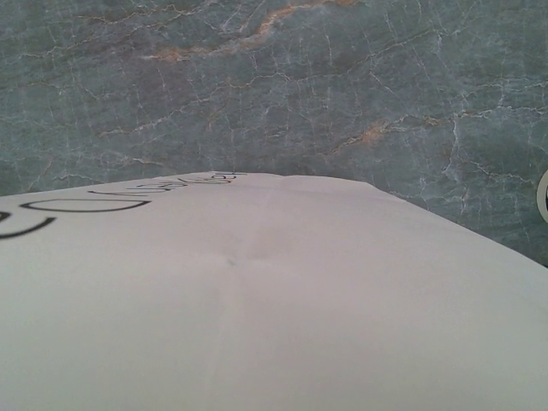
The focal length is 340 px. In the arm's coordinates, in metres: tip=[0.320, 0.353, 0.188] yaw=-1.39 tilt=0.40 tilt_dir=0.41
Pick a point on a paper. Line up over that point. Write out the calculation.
Paper: pixel (387, 336)
Going straight down, the gripper lands at: (298, 233)
Error right in the image ≈ 0.024 m
Error up in the image ≈ 0.012 m (measured in the arm's xy plane; from this camera angle, the point appears below the landing spot)
Image right, in the arm's axes = (cos(yaw), sin(yaw)) = (cos(-1.39), sin(-1.39)) = (0.180, -0.984)
Image up, in the arm's axes = (-sin(yaw), cos(yaw)) = (0.984, 0.180)
Move = error right * image right + error up * image up = 0.024 * (0.180, -0.984) + 0.012 * (0.984, 0.180) = (0.016, -0.021) m
Goal = tip + move = (0.320, 0.353) + (0.016, -0.021) = (0.336, 0.332) m
Length of the move = sqrt(0.016^2 + (-0.021)^2) = 0.026 m
Lined up before the move (within 0.02 m)? 0.026 >= 0.02, so no
